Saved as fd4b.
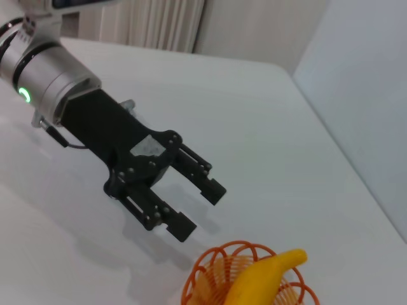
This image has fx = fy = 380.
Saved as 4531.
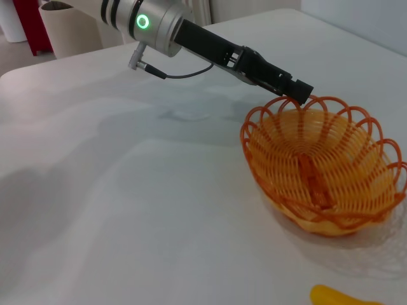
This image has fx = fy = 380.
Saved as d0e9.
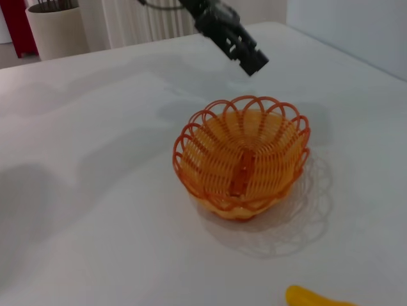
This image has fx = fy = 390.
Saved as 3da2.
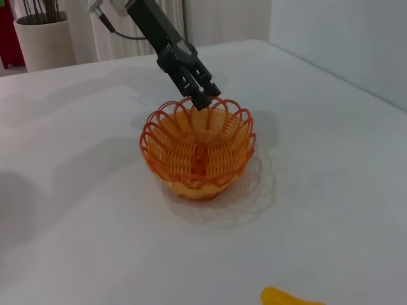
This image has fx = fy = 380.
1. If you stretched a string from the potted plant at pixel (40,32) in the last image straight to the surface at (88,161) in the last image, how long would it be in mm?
1409
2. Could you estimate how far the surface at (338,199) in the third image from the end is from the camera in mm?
330
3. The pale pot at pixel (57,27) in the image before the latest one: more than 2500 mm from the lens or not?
no
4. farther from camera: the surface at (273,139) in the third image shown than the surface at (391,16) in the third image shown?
no
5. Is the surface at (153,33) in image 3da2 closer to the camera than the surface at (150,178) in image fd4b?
no
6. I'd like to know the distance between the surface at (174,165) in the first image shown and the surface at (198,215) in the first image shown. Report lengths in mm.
109
